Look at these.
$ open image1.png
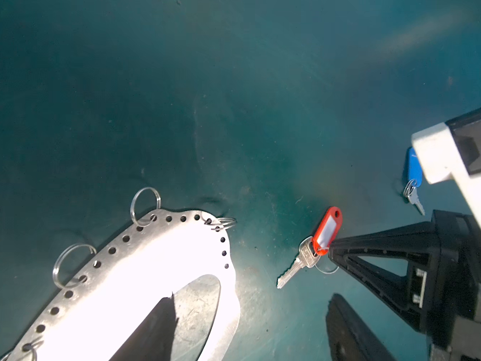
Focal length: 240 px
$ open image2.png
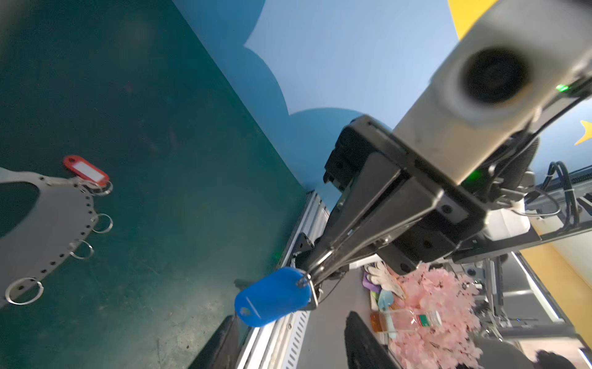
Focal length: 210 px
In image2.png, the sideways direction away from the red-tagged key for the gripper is right.
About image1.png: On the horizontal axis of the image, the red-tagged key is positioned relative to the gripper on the right.
